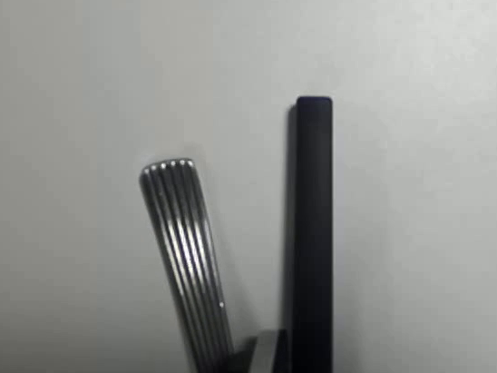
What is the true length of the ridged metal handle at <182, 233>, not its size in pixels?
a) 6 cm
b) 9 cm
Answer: a) 6 cm
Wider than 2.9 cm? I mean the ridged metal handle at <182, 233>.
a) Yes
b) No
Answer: b) No
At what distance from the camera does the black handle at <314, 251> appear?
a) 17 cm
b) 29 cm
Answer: a) 17 cm
